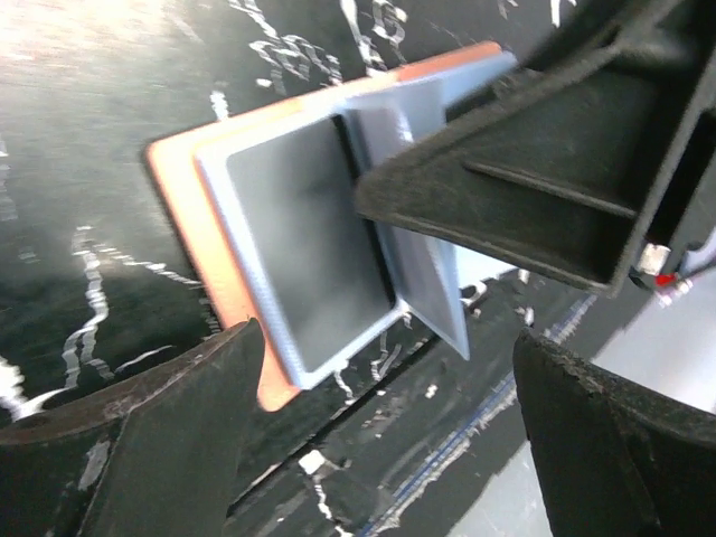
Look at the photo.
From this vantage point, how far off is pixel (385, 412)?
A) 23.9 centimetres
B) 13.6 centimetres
A
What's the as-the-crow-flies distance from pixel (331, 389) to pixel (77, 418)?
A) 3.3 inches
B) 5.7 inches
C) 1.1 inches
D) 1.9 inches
B
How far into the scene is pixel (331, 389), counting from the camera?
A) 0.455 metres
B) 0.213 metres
B
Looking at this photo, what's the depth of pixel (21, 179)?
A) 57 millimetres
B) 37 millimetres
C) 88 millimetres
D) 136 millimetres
D
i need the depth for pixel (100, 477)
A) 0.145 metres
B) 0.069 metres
B
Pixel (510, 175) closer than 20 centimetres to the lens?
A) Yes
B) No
A
